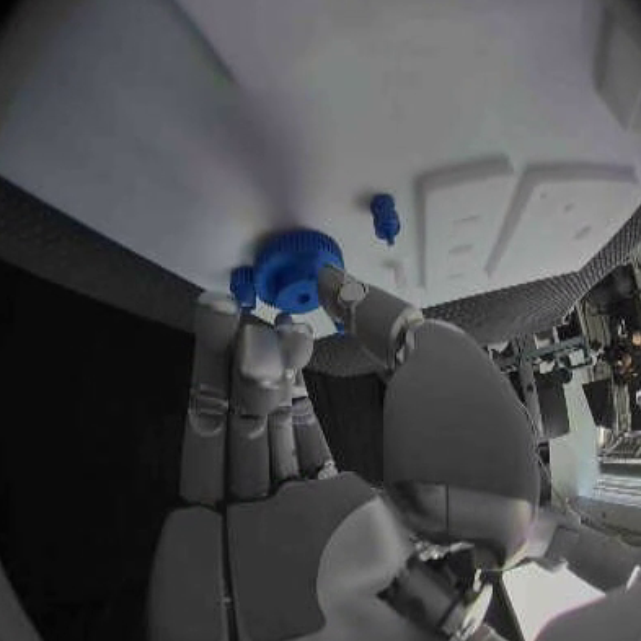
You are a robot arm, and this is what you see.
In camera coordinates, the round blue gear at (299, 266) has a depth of 4.9 inches.
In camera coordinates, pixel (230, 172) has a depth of 3.4 inches.
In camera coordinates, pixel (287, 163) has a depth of 3.5 inches.
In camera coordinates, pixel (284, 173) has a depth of 3.6 inches.
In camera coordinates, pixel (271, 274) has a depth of 5.2 inches.
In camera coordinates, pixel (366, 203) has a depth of 4.4 inches.
